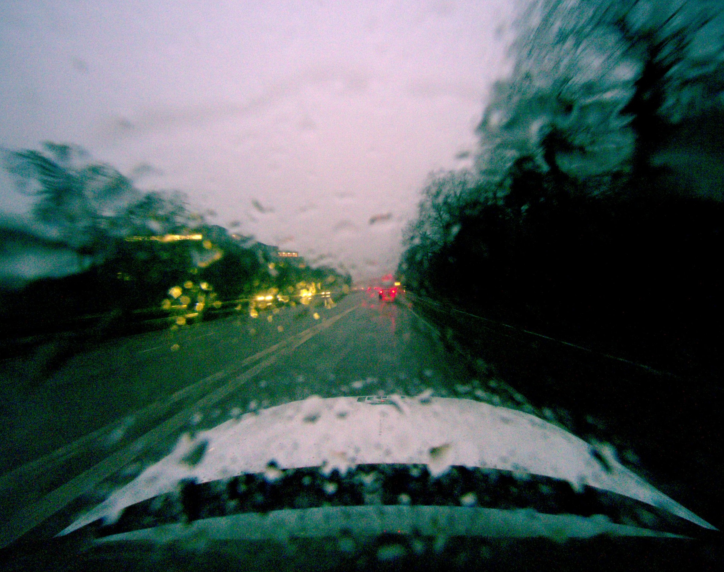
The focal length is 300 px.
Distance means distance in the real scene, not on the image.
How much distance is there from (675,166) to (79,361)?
11332mm

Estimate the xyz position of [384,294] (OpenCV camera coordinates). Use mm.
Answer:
(2152, 761, 27346)

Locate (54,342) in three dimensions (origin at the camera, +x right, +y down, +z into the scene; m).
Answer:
(-10.02, 1.84, 10.29)

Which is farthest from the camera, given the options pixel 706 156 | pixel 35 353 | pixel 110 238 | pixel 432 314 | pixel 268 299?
pixel 268 299

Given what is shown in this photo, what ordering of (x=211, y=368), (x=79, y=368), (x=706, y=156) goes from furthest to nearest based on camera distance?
(x=79, y=368)
(x=211, y=368)
(x=706, y=156)

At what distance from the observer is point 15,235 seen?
32.8 meters

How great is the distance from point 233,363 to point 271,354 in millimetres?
1025

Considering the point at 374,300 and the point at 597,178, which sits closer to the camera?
the point at 597,178

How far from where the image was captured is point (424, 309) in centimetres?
1799

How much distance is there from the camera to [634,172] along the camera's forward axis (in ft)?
10.9

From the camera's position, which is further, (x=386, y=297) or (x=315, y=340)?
(x=386, y=297)

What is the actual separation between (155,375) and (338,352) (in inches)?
141

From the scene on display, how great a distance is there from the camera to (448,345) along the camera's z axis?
780 cm

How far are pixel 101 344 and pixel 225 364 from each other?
6887 millimetres

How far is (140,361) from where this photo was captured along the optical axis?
707 centimetres

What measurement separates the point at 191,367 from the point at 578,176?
24.1 ft

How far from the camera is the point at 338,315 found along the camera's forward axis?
15.9 metres

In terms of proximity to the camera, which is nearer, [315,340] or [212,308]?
[315,340]

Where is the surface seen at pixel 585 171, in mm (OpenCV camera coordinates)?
(2806, -1417, 3553)

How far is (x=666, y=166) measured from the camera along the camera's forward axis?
125 inches

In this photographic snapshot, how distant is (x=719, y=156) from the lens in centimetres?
307

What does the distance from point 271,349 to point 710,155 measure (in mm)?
8169

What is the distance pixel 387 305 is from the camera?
27.3m
